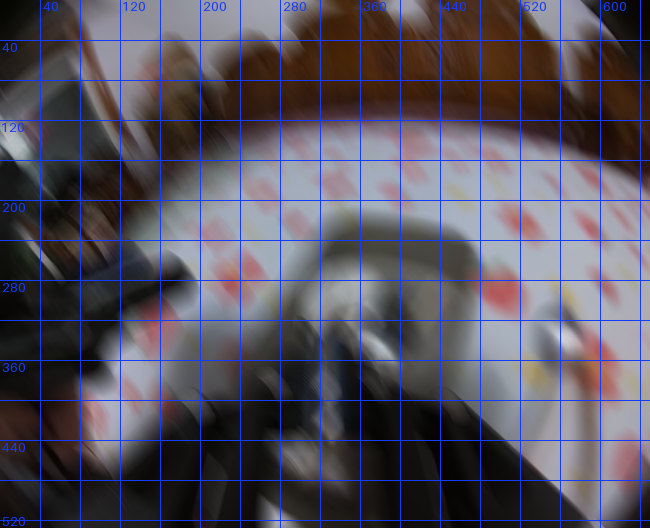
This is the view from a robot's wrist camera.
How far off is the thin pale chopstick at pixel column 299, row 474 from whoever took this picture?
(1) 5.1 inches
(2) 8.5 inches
1
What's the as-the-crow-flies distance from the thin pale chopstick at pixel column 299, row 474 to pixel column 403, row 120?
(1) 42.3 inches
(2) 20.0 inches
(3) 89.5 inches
1
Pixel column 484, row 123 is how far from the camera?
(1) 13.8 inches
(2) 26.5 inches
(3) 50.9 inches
2
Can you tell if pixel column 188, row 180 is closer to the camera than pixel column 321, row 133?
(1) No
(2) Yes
1
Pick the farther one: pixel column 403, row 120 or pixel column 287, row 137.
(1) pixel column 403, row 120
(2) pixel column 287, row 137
1
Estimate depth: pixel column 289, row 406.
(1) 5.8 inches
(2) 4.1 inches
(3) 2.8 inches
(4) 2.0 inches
3
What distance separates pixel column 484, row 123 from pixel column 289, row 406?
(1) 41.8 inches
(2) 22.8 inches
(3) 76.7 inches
1
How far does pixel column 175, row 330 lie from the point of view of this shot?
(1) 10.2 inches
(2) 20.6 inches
1
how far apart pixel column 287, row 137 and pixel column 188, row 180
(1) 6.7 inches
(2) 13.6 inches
2
